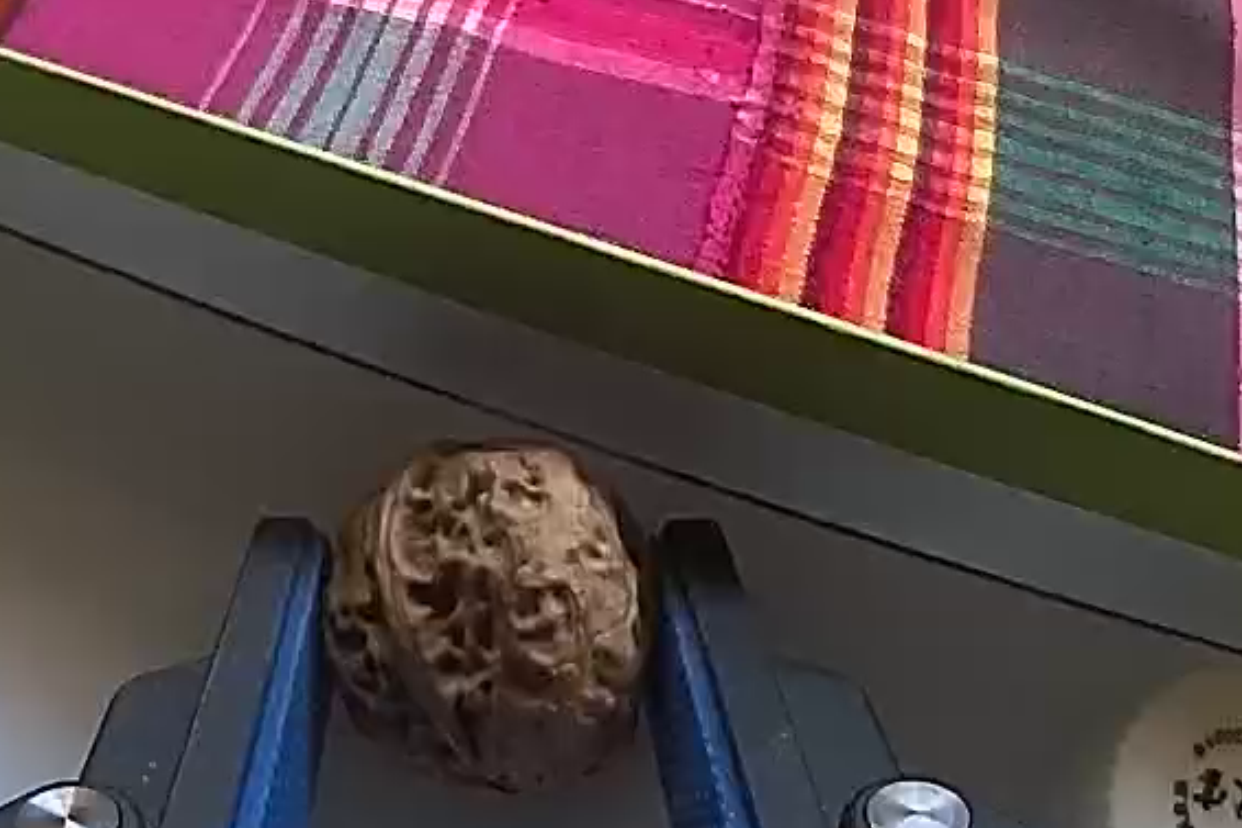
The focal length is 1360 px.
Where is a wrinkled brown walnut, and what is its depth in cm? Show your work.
Pixel: (488, 587)
Opposite edges: (486, 446), (486, 785)
Apparent span = 785 - 446 = 339 px
Real span ~ 2.8 cm
Depth = focal length * real span / apparent span = 1360 * 2.8 / 339 = 11.2 cm
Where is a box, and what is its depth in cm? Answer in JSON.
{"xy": [49, 328], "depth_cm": 14.8}
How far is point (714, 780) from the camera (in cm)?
8.6
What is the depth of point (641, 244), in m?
0.156
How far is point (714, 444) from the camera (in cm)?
12.8
